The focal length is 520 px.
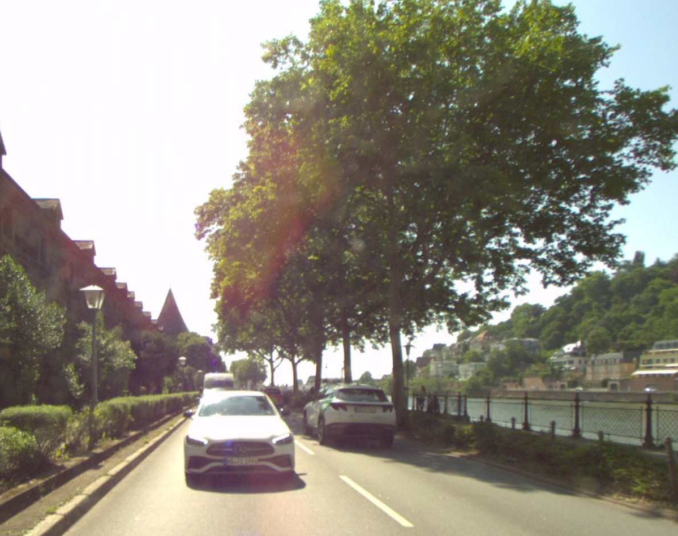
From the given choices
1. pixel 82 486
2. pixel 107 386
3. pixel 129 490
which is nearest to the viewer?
pixel 82 486

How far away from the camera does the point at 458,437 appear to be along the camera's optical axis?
43.4 feet

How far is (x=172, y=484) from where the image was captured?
7.79 metres

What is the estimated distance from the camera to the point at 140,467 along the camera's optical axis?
9304 millimetres

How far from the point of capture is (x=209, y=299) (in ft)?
148

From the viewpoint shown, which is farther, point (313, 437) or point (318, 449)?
point (313, 437)

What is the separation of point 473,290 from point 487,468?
79.0 ft

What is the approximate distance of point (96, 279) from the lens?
3056 cm

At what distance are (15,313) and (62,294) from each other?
11.0 metres

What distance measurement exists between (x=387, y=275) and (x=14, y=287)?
19.5 metres

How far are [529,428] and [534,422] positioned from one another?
0.77ft

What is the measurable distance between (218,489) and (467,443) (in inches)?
292

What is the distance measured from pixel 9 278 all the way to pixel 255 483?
11058mm

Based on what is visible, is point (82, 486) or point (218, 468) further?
point (218, 468)

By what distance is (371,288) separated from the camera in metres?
35.9

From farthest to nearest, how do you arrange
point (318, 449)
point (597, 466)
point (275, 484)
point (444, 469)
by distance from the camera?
point (318, 449) → point (444, 469) → point (597, 466) → point (275, 484)

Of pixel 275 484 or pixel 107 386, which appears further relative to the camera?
pixel 107 386

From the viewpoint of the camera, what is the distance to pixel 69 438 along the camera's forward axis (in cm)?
752

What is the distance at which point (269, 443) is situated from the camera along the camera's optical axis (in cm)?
768

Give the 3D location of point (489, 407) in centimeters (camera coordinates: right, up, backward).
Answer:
(557, -537, -2073)

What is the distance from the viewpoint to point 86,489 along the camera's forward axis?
6266mm

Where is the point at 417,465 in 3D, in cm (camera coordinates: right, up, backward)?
(167, -420, -1111)

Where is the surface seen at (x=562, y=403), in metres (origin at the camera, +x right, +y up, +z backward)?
(6.44, -4.14, -16.71)
